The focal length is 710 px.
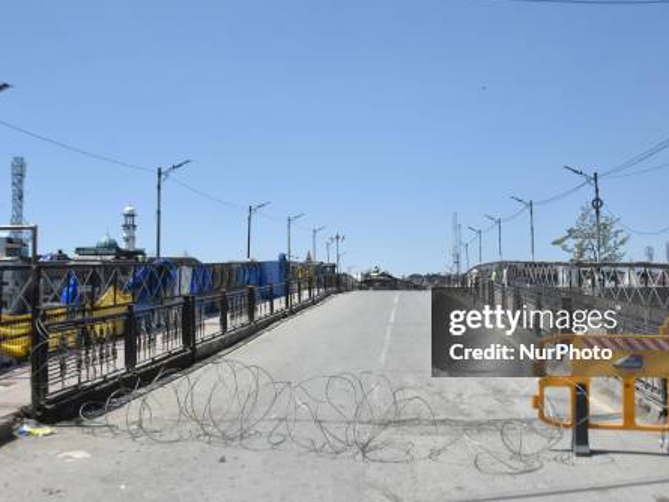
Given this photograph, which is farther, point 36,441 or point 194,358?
point 194,358

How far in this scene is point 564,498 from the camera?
601 cm

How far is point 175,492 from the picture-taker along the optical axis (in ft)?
20.4

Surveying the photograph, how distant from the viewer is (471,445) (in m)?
7.82

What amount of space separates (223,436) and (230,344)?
10.0m

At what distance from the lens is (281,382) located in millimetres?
12037

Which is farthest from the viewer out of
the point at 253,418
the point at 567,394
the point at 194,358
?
the point at 194,358

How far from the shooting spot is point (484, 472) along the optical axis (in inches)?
266

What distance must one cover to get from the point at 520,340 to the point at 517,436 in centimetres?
1083

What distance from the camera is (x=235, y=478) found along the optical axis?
21.7ft

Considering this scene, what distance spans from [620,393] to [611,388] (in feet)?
1.15

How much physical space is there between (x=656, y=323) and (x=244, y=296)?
44.6 ft

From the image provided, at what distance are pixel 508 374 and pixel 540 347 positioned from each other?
382 centimetres

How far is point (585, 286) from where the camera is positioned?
969 inches

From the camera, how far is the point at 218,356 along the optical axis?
15875 millimetres

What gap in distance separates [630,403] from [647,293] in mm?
14802

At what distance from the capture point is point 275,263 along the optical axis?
42653 millimetres

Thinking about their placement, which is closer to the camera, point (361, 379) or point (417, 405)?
point (417, 405)

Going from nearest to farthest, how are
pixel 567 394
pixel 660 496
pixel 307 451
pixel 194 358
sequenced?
1. pixel 660 496
2. pixel 307 451
3. pixel 567 394
4. pixel 194 358

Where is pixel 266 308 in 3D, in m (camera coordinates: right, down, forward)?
(-2.51, 2.14, 26.38)

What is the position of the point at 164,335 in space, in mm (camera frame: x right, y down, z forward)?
(-3230, 1614, 13591)

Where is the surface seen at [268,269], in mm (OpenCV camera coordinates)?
(-3850, 1093, 41387)

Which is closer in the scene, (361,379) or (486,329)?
(361,379)
